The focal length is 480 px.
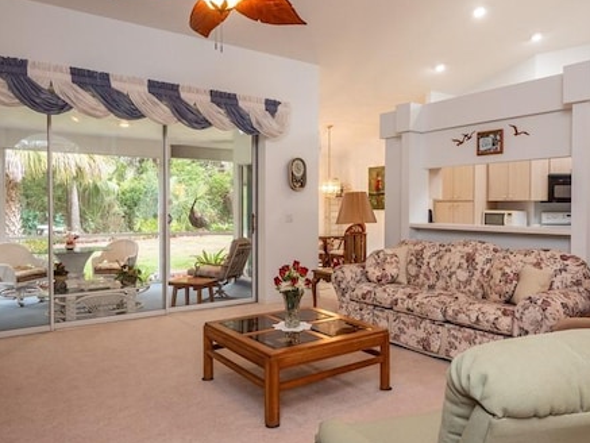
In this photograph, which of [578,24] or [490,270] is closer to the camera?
[490,270]

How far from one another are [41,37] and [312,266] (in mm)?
4002

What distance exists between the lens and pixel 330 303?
6250 mm

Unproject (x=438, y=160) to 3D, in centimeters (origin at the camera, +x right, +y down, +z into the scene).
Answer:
(164, -70, 543)

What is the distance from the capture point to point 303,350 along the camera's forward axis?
2.82 m

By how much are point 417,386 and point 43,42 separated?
15.0 feet

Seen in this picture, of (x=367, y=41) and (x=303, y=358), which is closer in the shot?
(x=303, y=358)

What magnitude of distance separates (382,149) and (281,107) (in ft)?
15.8

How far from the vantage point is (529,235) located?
14.7 ft

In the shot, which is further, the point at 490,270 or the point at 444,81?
the point at 444,81

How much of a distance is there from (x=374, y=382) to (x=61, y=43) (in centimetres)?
432

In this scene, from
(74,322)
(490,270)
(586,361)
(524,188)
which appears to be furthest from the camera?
(524,188)

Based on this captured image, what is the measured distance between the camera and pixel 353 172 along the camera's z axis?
1112cm

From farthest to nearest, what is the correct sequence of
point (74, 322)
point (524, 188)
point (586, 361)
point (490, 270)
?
point (524, 188), point (74, 322), point (490, 270), point (586, 361)

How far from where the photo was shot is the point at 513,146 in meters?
4.72

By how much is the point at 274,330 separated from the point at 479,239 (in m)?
2.69

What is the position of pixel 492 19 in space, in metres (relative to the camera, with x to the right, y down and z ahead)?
(2.32, -2.36, 5.55)

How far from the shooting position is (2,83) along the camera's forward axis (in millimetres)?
4413

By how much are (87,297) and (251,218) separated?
7.00 feet

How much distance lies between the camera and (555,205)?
6820mm

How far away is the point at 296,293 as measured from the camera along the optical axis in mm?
3191

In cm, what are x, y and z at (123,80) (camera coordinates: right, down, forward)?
(-174, -144, 506)

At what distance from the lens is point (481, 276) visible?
4.19 meters
